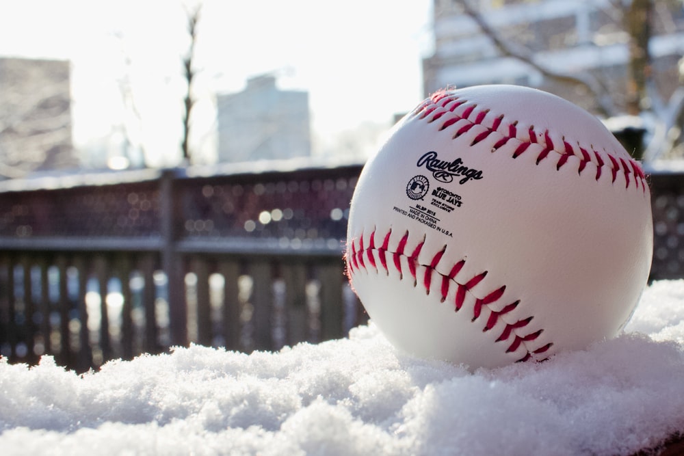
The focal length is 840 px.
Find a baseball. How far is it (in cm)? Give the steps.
Position in the image: (498, 228)
Edge pixels: (348, 244), (649, 214)
Size in the image = √((649 − 348)² + (244 − 214)²) = 302 px
Physical size ≈ 7.3 cm
Distance = focal length × physical size / size in the image = 840 × 7.3 / 302 = 20.3 cm
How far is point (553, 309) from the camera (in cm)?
19.8
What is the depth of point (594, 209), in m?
0.199
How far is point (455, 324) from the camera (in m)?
0.202
